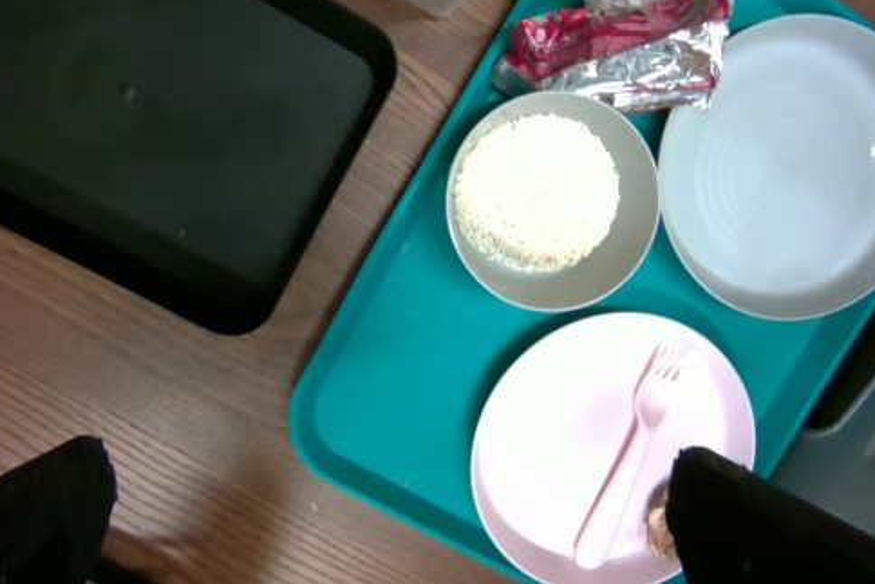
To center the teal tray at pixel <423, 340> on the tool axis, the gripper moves 2.0 centimeters to the right and 13.5 centimeters down.
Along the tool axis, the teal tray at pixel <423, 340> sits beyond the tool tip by 24.0 centimeters.
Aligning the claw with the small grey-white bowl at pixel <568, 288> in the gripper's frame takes 10.7 centimeters to the right and 9.8 centimeters down.
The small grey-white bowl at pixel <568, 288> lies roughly 28.1 centimeters from the fingertips.
